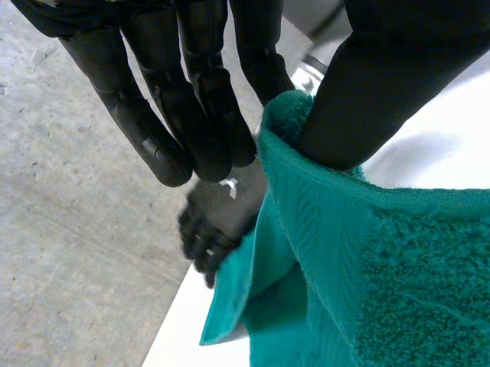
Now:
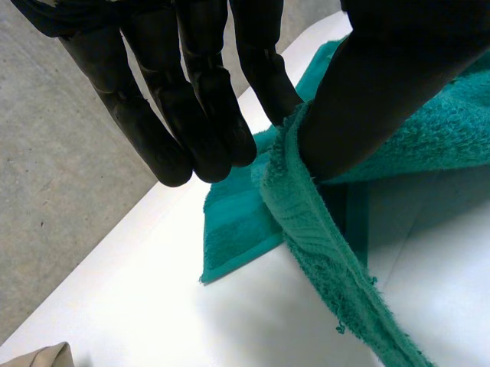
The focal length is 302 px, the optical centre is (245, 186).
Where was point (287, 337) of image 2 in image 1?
out of view
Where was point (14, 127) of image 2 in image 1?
[58, 284]
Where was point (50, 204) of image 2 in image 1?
[98, 338]
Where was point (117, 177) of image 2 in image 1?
[146, 295]
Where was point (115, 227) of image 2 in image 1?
[155, 339]
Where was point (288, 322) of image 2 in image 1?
out of view
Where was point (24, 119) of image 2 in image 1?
[64, 275]
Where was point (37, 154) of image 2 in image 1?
[79, 300]
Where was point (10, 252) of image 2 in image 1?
out of view
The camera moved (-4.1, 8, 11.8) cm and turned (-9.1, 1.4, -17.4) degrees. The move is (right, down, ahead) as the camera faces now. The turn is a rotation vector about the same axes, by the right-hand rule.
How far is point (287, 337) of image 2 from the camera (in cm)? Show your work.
In image 1: out of view, so can't triangulate
Depth by eye ≈ 20.9 cm
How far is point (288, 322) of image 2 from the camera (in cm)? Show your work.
In image 1: out of view, so can't triangulate
Depth by eye ≈ 21.7 cm
